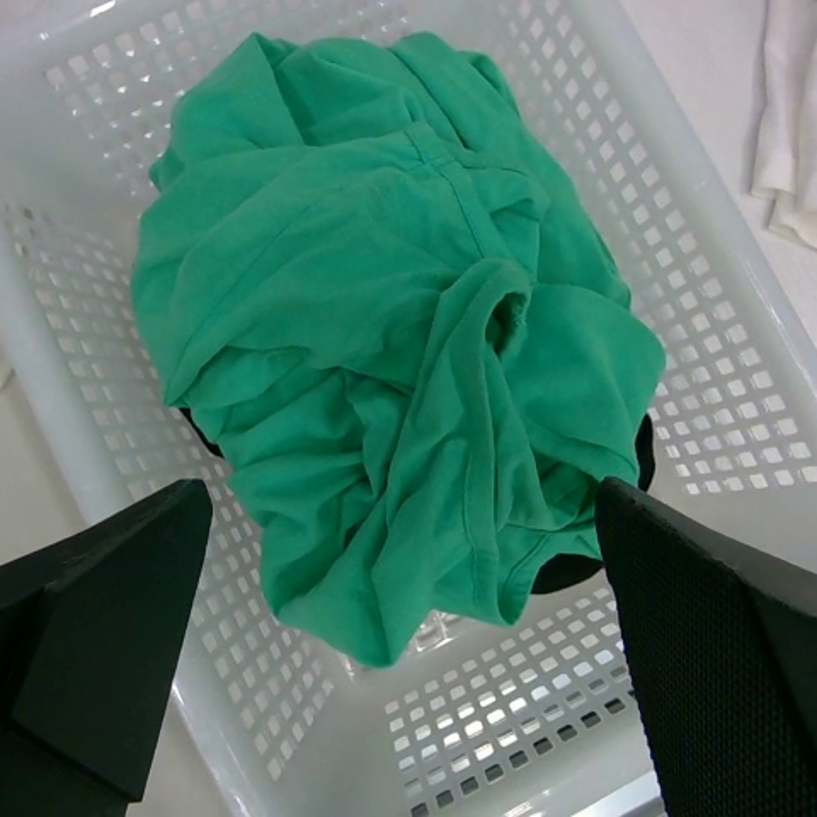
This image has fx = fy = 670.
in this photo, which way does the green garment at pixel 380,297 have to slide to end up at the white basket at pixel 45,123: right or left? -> left
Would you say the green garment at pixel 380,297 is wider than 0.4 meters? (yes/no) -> No.
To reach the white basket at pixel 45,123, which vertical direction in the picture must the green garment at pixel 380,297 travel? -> up
